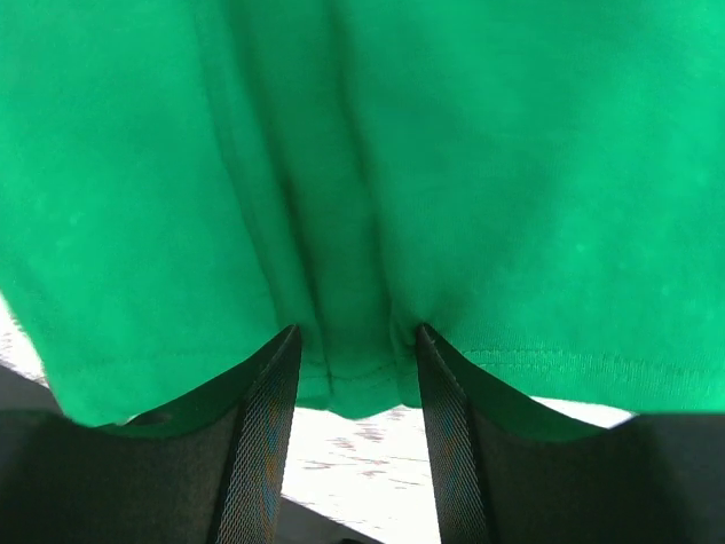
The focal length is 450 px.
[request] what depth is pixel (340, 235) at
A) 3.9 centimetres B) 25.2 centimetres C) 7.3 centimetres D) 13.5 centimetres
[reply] D) 13.5 centimetres
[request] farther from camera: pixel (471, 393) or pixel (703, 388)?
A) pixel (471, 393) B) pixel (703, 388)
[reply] B) pixel (703, 388)
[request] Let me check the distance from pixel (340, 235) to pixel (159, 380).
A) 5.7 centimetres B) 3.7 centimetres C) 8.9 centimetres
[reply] C) 8.9 centimetres
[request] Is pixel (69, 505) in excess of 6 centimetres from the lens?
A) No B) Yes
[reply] A) No
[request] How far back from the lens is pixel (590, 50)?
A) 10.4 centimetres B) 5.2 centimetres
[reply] A) 10.4 centimetres
